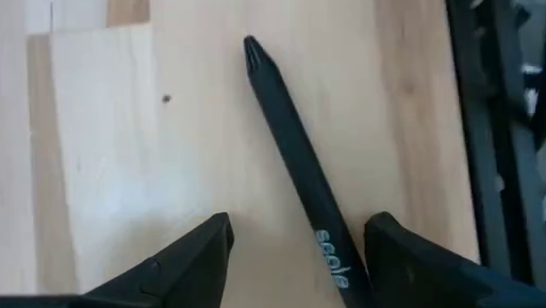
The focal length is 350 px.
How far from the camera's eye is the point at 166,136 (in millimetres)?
86

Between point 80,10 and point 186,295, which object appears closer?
point 186,295

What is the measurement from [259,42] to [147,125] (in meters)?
0.034

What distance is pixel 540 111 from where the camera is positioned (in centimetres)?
8.1

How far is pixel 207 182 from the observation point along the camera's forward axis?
3.36 inches

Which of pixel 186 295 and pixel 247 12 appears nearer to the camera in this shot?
pixel 186 295

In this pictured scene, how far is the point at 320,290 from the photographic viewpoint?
0.270 ft

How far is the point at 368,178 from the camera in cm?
8.2

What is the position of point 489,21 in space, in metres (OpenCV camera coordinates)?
(0.050, -0.031, 0.082)

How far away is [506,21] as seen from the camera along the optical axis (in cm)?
8.1

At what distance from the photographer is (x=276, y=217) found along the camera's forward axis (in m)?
0.084

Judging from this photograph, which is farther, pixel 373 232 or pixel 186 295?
pixel 373 232

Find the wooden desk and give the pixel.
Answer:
[93,136]

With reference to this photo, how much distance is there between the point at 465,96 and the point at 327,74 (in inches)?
1.29

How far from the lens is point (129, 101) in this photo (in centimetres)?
8.7

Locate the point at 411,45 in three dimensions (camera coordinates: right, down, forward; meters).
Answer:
(0.032, -0.025, 0.082)

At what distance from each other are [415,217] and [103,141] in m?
0.079

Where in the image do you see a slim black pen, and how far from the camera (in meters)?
(294, 168), 0.080 meters
